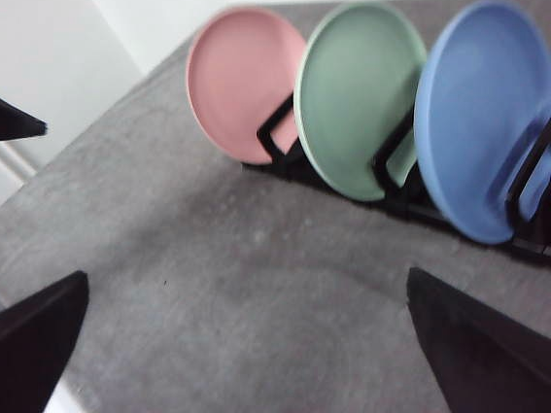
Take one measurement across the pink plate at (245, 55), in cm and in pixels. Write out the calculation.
Physical size ~ 18.5 cm
Edge pixels: (218, 145), (260, 9)
Apparent size = sqrt((260 - 218)**2 + (145 - 9)**2) = 142 px
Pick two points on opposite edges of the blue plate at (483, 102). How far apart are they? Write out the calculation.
Physical size ~ 18.1 cm
Edge pixels: (447, 216), (514, 5)
Apparent size = sqrt((514 - 447)**2 + (216 - 5)**2) = 221 px
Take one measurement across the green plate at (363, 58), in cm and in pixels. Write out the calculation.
Physical size ~ 18.7 cm
Edge pixels: (325, 181), (382, 5)
Apparent size = sqrt((382 - 325)**2 + (181 - 5)**2) = 185 px
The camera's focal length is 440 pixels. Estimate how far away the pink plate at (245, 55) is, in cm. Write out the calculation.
Depth = focal length * physical size / apparent size = 440 * 18.5 / 142 = 57.3 cm
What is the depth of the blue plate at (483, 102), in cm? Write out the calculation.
Depth = focal length * physical size / apparent size = 440 * 18.1 / 221 = 36.0 cm
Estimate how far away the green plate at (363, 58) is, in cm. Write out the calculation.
Depth = focal length * physical size / apparent size = 440 * 18.7 / 185 = 44.5 cm
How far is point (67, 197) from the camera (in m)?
0.765
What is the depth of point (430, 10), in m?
0.705
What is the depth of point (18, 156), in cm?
148.8
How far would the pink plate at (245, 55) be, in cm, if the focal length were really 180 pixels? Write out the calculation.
Depth = focal length * physical size / apparent size = 180 * 18.5 / 142 = 23.5 cm
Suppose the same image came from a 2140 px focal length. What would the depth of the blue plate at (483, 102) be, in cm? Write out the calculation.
Depth = focal length * physical size / apparent size = 2140 * 18.1 / 221 = 175.3 cm
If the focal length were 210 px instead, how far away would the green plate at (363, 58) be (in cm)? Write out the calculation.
Depth = focal length * physical size / apparent size = 210 * 18.7 / 185 = 21.2 cm
